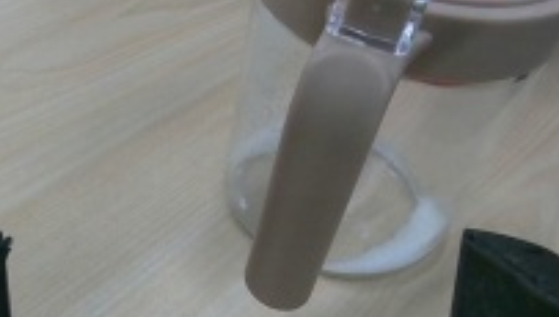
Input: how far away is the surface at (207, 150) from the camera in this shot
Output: 23.0 cm
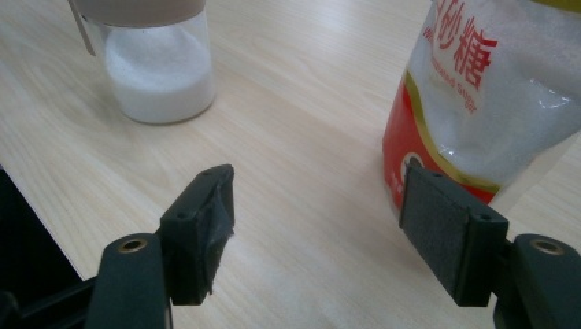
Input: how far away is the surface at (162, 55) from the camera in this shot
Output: 19.3 cm
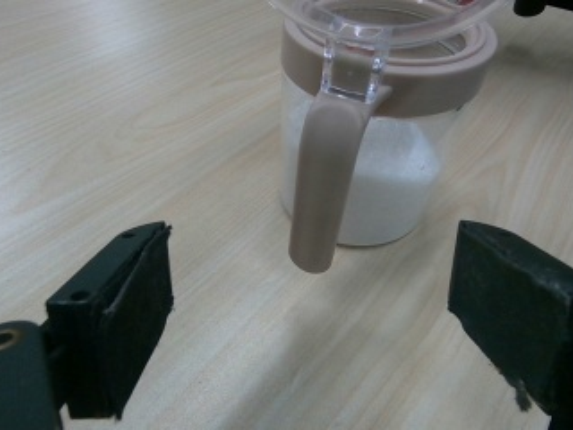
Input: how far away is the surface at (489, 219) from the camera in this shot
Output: 20.9 cm
